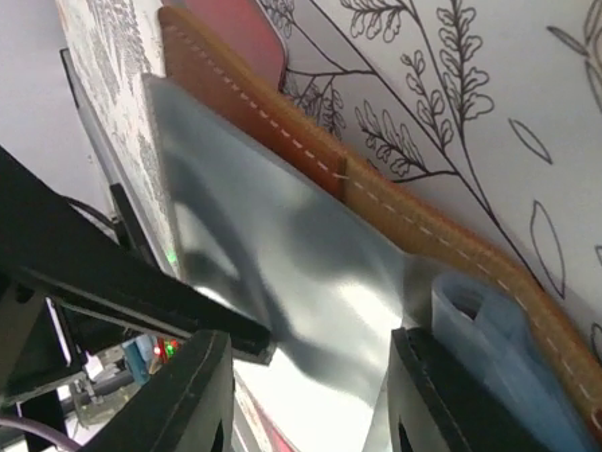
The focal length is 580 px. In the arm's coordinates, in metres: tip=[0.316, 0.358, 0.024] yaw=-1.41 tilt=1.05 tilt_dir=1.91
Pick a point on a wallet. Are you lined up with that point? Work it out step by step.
Wallet: at (207, 70)
Spot straight below the gripper: (372, 331)
Offset right in the image ≈ -0.066 m
Offset up in the image ≈ 0.022 m
Image right, in the arm's axes = (cos(yaw), sin(yaw)) = (cos(-1.41), sin(-1.41)) = (0.160, -0.987)
Image up, in the arm's axes = (-sin(yaw), cos(yaw)) = (0.987, 0.160)
Move = offset right × image right + offset up × image up = -0.066 × (0.160, -0.987) + 0.022 × (0.987, 0.160) = (0.011, 0.069) m
New position = tip + move = (0.316, 0.358) + (0.011, 0.069) = (0.327, 0.427) m
Distance to move = √(0.011² + 0.069²) = 0.070 m
Lined up (within 0.02 m)? 0.070 ≥ 0.02, so no
